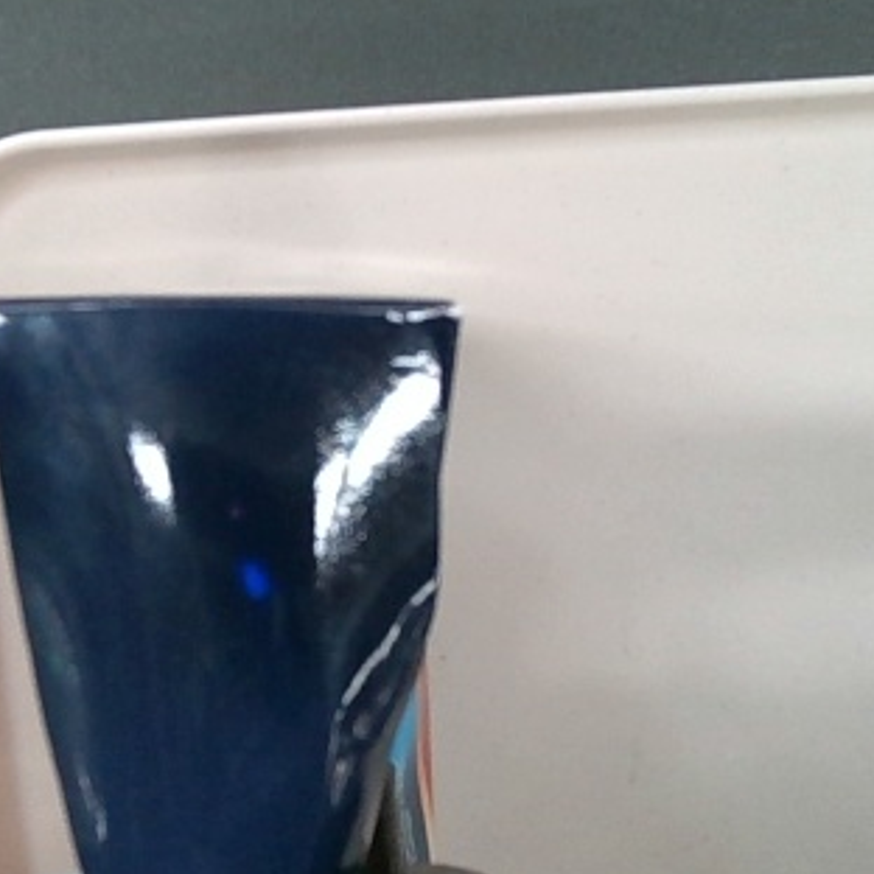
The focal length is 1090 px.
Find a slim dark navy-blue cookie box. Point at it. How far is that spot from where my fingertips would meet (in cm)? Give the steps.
Where the fingertips would meet: pixel (263, 802), depth: about 16.3 cm
Slim dark navy-blue cookie box: pixel (233, 693), depth: about 9.4 cm
Ahead = object depth - fingertip depth = 9.4 - 16.3 = -6.9 cm
Right of the fingertips: about 0.3 cm
Down from the fingertips: about -3.2 cm
Distance = sqrt(ahead^2 + right^2 + down^2) = sqrt((-6.9)^2 + 0.3^2 + (-3.2)^2) = 7.6 cm
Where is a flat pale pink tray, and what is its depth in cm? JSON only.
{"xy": [841, 469], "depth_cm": 22.1}
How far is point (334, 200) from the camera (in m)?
0.213
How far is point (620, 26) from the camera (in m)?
0.207
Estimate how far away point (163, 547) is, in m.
0.093
